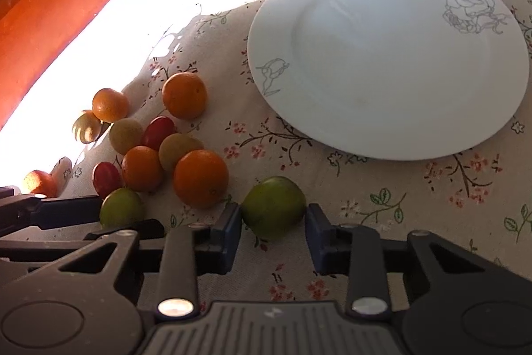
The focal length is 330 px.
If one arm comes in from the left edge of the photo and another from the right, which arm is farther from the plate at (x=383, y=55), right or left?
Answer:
left
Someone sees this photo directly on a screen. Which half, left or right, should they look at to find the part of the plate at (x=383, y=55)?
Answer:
right
